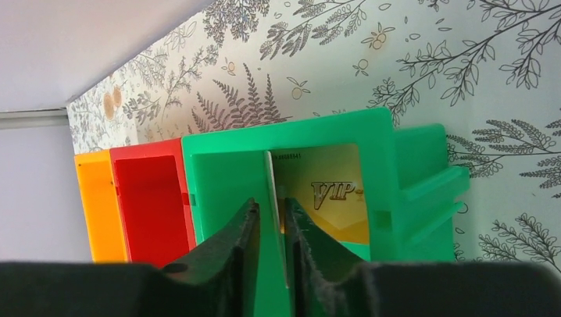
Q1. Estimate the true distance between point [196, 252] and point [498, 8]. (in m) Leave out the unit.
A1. 0.152

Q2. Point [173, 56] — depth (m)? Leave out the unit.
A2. 0.331

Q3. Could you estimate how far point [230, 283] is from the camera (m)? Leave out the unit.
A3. 0.076

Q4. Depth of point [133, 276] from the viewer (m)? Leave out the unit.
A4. 0.034

